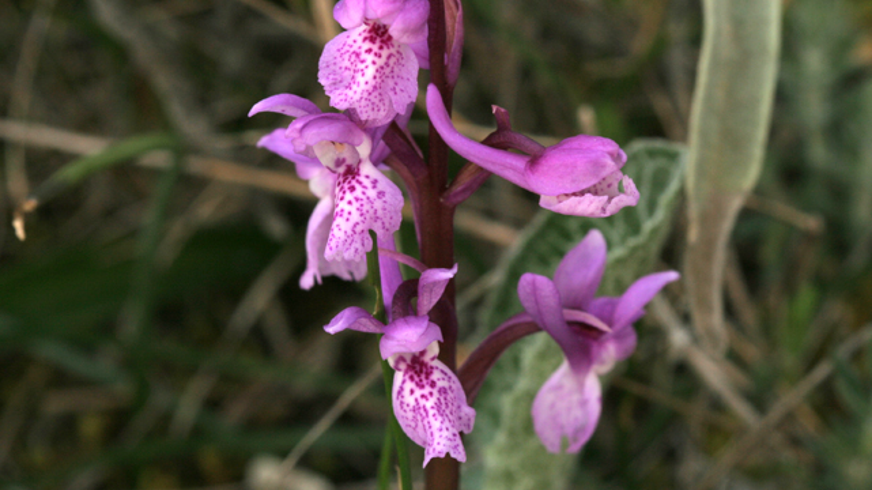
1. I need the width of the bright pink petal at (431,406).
7 millimetres
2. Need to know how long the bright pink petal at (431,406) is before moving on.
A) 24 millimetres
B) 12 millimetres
B) 12 millimetres
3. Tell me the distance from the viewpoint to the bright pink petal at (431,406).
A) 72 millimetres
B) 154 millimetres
B) 154 millimetres
